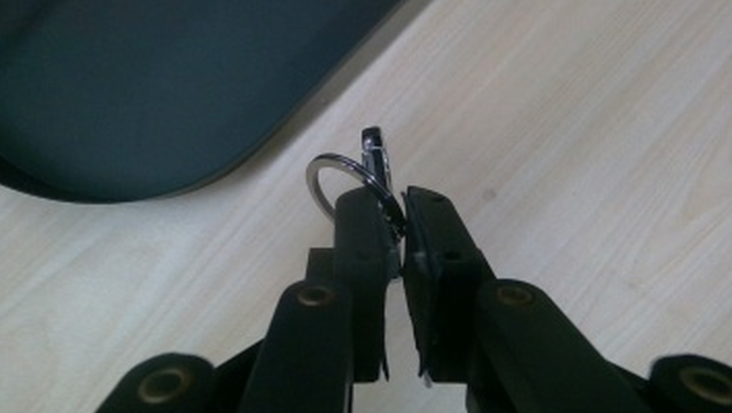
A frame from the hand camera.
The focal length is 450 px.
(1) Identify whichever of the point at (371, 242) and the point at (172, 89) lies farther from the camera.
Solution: the point at (172, 89)
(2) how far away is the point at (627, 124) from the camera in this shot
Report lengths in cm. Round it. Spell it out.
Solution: twenty-two centimetres
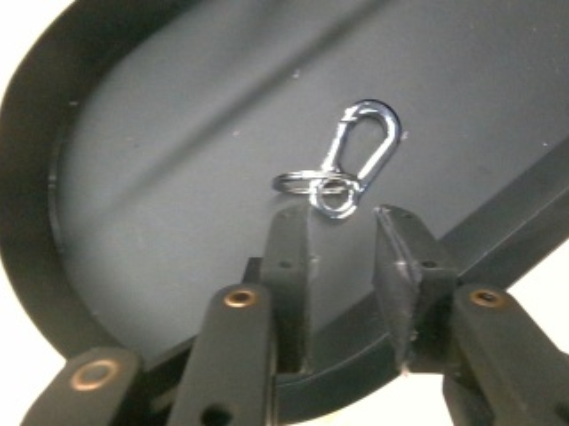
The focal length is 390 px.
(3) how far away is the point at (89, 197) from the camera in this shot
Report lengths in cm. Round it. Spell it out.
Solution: fifteen centimetres
